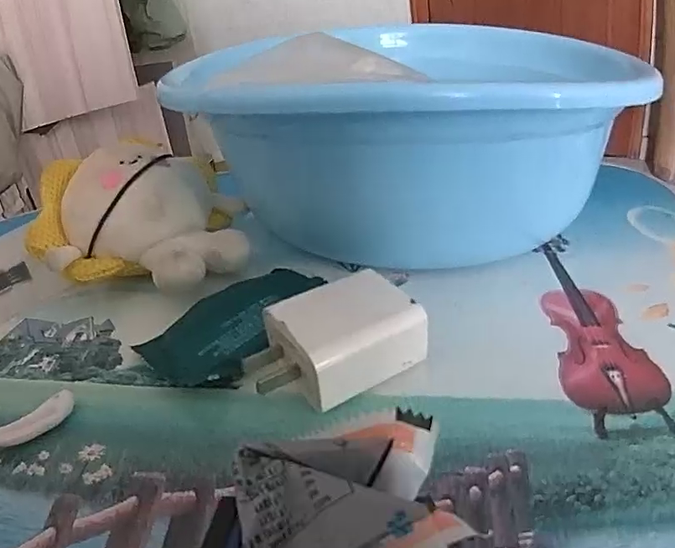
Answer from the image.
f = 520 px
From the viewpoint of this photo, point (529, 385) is 168 millimeters away.
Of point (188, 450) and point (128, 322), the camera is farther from point (128, 322).
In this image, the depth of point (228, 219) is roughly 283 millimeters.
